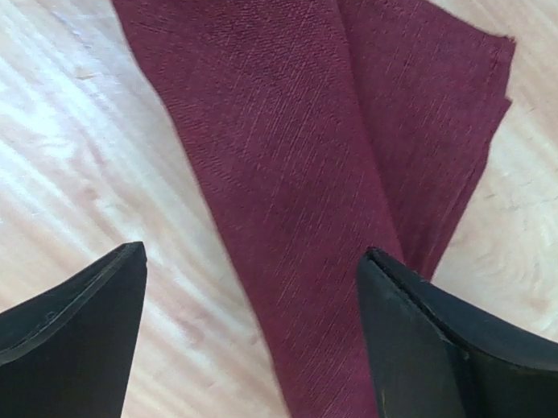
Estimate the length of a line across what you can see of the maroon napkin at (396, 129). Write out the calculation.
Actual span ≈ 12.7 cm
Endpoints: (211, 209), (506, 83)
Apparent span = √((506 - 211)² + (209 - 83)²) = 321 px
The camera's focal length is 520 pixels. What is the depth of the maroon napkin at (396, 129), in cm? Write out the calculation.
Depth = focal length · actual span / apparent span = 520 · 12.7 / 321 = 20.6 cm
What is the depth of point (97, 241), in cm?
21.5
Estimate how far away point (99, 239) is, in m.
0.215
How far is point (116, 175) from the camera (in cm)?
21.0
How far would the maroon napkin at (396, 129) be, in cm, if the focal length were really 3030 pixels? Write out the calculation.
Depth = focal length · actual span / apparent span = 3030 · 12.7 / 321 = 119.9 cm
